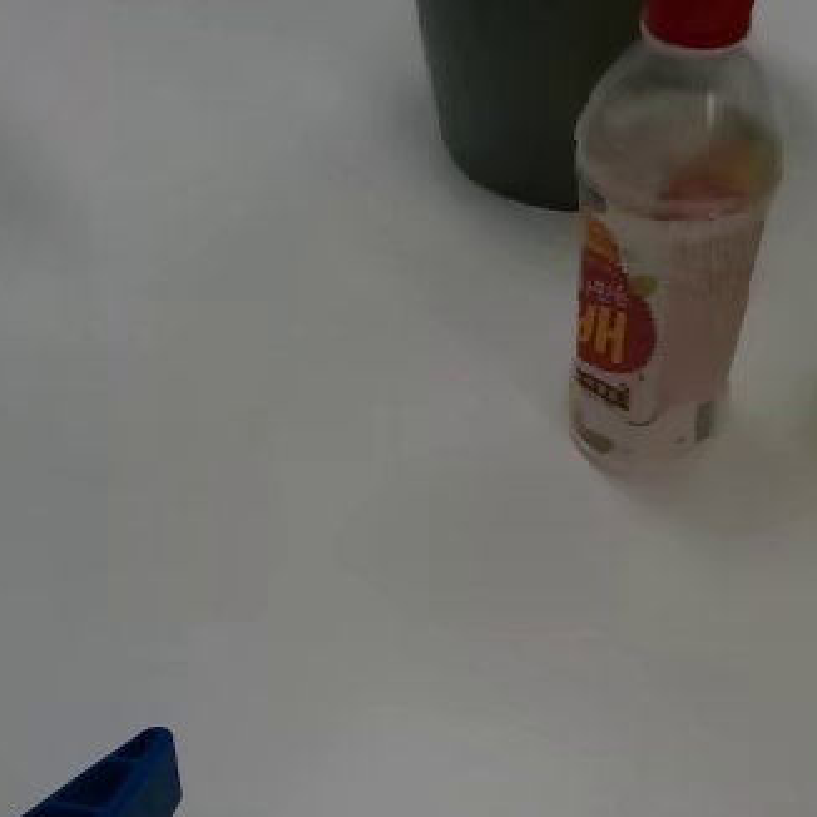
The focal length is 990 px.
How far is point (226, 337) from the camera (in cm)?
45.4
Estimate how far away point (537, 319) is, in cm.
46.7
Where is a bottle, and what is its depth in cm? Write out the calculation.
Location: (662, 264)
Endpoints: (580, 193), (768, 198)
Span in the image = sqrt((768 - 580)**2 + (198 - 193)**2) = 188 px
Actual span ~ 5.9 cm
Distance from the camera = focal length * actual span / span in the image = 990 * 5.9 / 188 = 31.1 cm
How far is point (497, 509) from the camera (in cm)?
40.1
